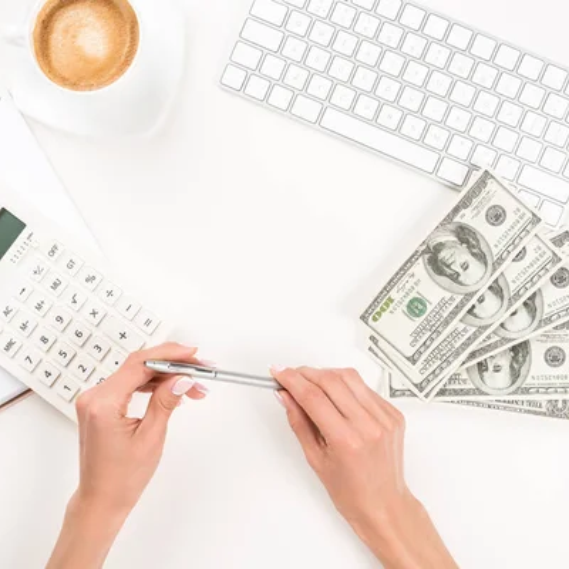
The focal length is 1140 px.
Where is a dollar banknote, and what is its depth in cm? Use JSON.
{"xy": [448, 273], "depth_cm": 87.0}
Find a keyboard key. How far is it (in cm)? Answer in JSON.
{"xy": [379, 140], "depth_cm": 86.4}
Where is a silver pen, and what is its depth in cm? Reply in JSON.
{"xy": [212, 374], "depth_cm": 76.7}
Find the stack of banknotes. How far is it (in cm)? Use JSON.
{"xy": [488, 310], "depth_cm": 87.4}
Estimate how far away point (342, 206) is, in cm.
87.5
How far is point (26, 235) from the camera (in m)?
0.857
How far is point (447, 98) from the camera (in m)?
0.861
